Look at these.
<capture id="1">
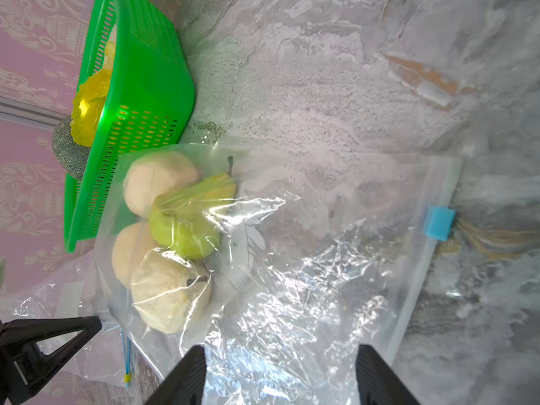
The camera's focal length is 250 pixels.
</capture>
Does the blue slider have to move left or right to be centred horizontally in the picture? left
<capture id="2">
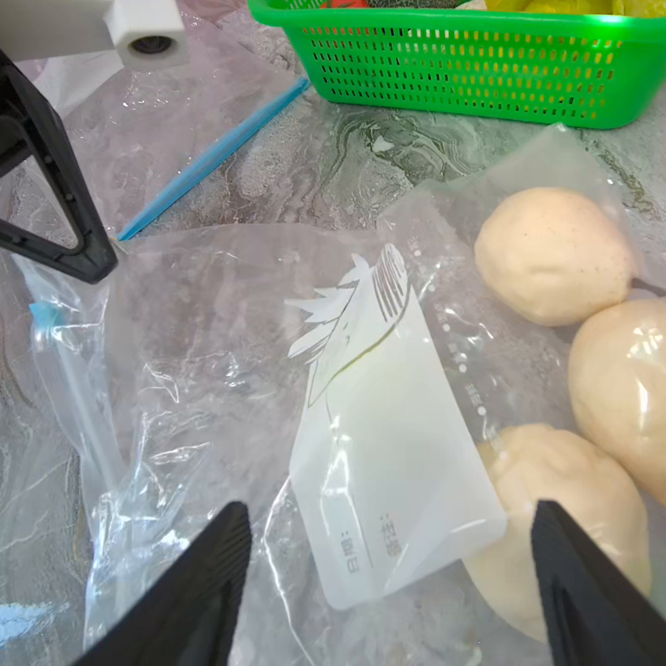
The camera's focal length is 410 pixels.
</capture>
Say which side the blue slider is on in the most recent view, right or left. left
